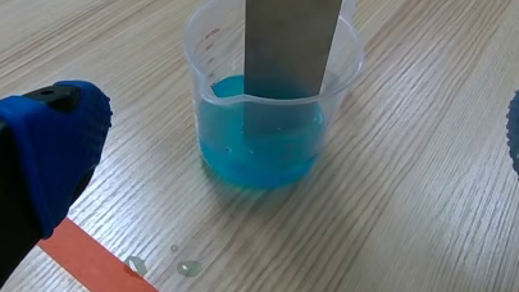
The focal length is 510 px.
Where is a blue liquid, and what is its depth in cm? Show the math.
Position in the image: (267, 155)
Edges: (200, 144), (321, 146)
Apparent span = √((321 − 200)² + (146 − 144)²) = 121 px
True span ≈ 6.9 cm
Depth = focal length × true span / apparent span = 510 × 6.9 / 121 = 29.1 cm
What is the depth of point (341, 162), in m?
0.317
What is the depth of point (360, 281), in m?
0.261
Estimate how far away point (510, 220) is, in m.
0.297
